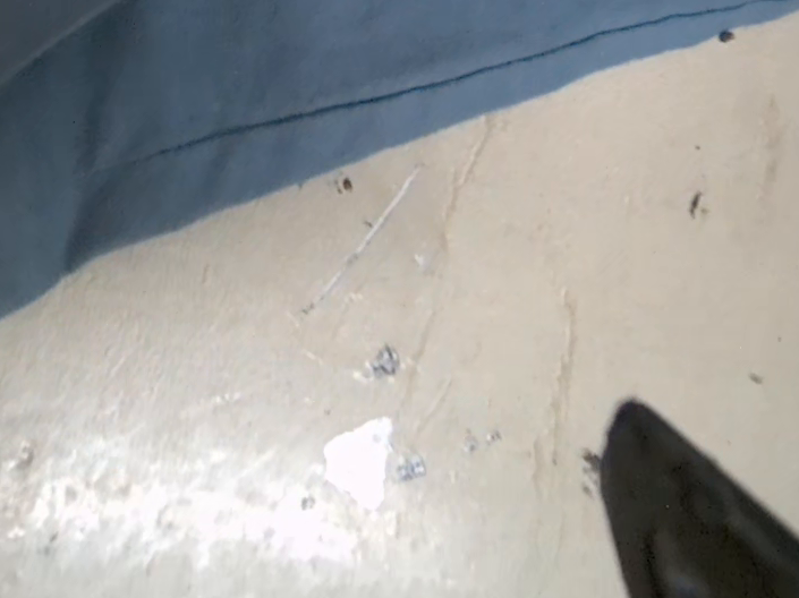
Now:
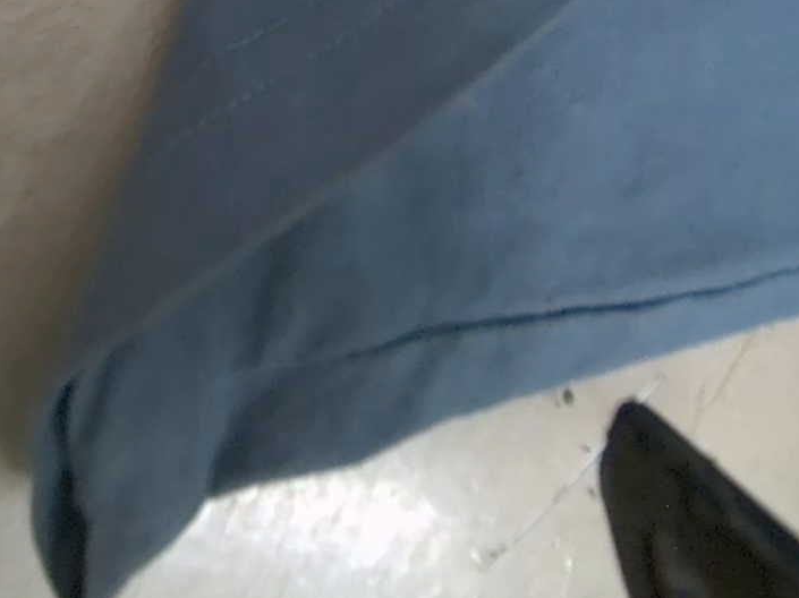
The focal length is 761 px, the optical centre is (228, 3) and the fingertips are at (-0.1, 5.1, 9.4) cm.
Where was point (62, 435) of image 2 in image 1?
out of view
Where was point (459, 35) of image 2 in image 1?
out of view
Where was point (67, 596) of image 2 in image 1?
out of view
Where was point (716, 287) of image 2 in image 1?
[438, 81]
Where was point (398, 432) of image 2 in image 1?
[205, 206]
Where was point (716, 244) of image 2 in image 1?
[434, 49]
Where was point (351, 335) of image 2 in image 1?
[160, 137]
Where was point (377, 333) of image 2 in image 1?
[180, 135]
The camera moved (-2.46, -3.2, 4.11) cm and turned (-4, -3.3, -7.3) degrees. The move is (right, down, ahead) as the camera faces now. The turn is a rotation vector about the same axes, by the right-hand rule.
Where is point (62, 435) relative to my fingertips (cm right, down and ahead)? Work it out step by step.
Match in image 1: out of view, so can't triangulate
Depth ≈ 9.6 cm
Right of the camera ≈ -2.1 cm
Down from the camera ≈ 5.1 cm
From the fingertips = (right, down, depth) − fingertips = (-2.1, 5.1, 9.6) − (-0.1, 5.1, 9.4) = (-2.0, 0.0, 0.2) cm
Between the fingers? maybe
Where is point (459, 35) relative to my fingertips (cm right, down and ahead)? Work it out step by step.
Match in image 1: out of view, so can't triangulate
Depth ≈ 10.8 cm
Right of the camera = (x − centre x) × depth ÷ focal length = (459 − 228) × 10.8 ÷ 761 = 3.3 cm
Down from the camera = (y − centre y) × depth ÷ focal length = (35 − 3) × 10.8 ÷ 761 = 0.5 cm
From the fingertips = (right, down, depth) − fingertips = (3.3, 0.5, 10.8) − (-0.1, 5.1, 9.4) = (3.4, -4.6, 1.4) cm
Between the fingers? no
